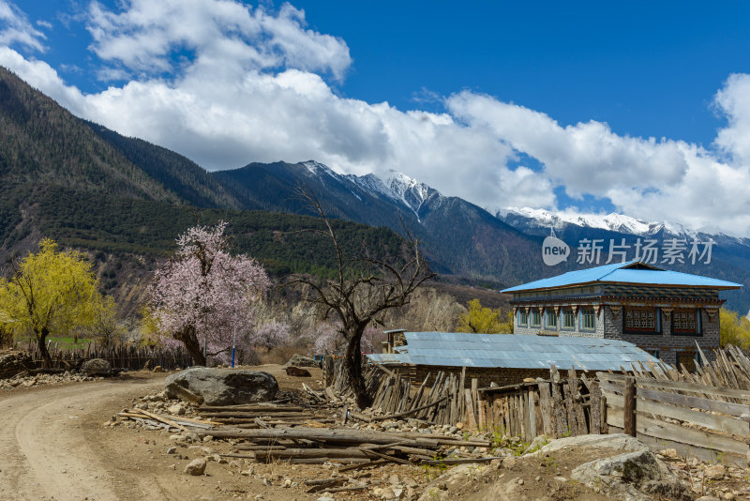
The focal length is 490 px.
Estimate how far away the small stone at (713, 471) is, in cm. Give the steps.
Edge pixels: (703, 472), (726, 472)
Real size ≈ 36.0 cm
Size in pixels = 726 - 703 = 23 px
Depth = focal length * real size / size in pixels = 490 * 36.0 / 23 = 767.0 cm
